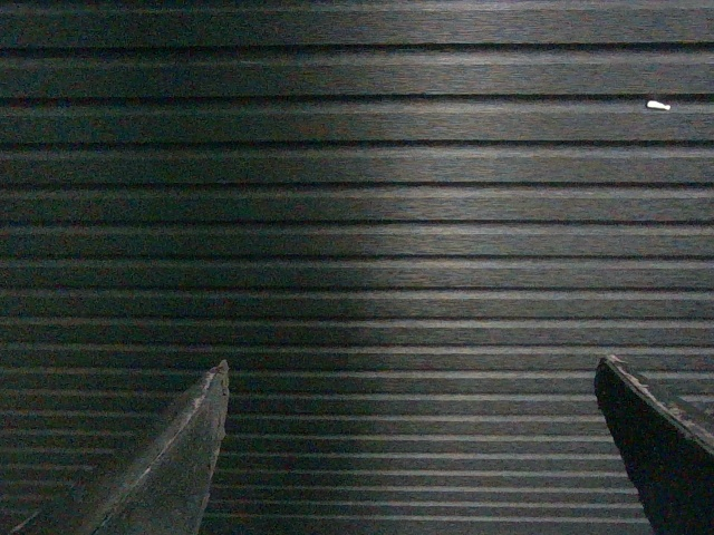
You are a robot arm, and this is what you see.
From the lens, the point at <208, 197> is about 26 cm away.
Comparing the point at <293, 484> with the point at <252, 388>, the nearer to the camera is the point at <252, 388>.
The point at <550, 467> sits 36 cm from the camera.
